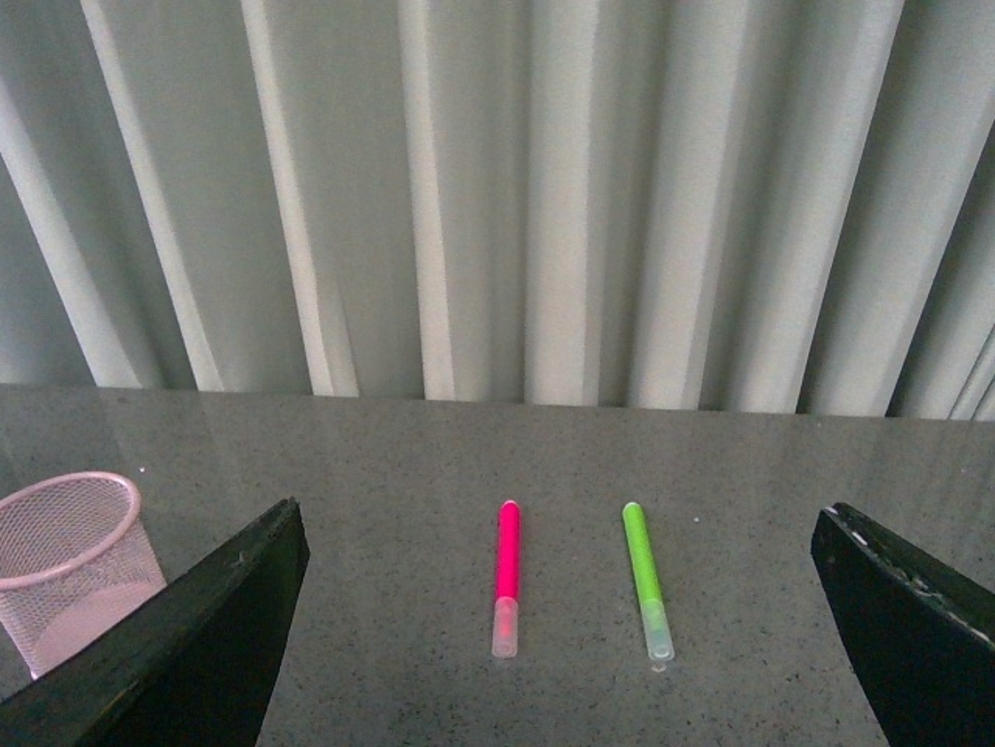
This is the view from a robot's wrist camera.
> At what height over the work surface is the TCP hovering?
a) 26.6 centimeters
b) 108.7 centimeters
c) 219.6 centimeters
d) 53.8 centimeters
a
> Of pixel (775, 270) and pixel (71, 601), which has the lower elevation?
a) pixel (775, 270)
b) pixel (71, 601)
b
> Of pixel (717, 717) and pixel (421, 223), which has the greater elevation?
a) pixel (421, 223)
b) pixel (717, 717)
a
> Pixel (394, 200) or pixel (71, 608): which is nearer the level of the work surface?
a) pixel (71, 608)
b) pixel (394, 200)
a
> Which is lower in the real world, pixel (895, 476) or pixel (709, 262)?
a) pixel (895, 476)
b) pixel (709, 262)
a
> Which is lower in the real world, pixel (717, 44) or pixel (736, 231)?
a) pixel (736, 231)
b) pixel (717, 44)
a
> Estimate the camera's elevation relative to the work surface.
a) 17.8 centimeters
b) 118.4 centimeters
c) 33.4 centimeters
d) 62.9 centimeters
c
